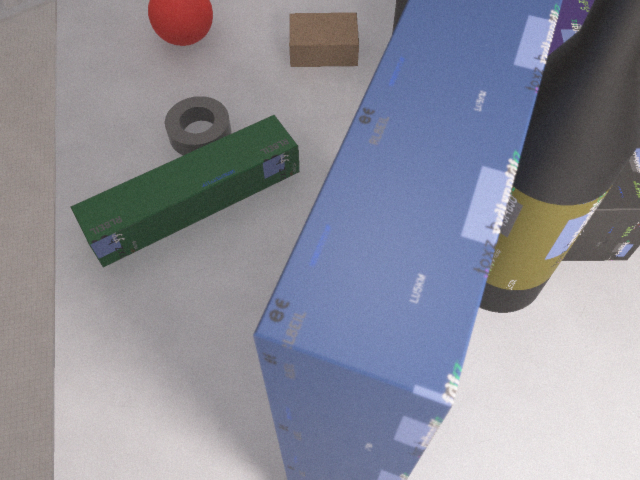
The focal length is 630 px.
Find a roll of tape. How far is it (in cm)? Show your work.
Pixel: (192, 114)
Edges: (167, 134), (225, 108)
Size in the image = √((225 - 167)² + (134 - 108)²) = 64 px
True size ≈ 5.9 cm
Distance = focal length · true size / size in the image = 630 · 5.9 / 64 = 58.1 cm
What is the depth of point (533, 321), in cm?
49.1
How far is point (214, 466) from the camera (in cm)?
43.6
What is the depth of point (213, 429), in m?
0.449
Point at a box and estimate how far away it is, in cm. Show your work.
Pixel: (186, 190)
Edges: (85, 237), (291, 137)
Size in the image = √((291 - 85)² + (237 - 137)²) = 229 px
True size ≈ 18.6 cm
Distance = focal length · true size / size in the image = 630 · 18.6 / 229 = 51.2 cm
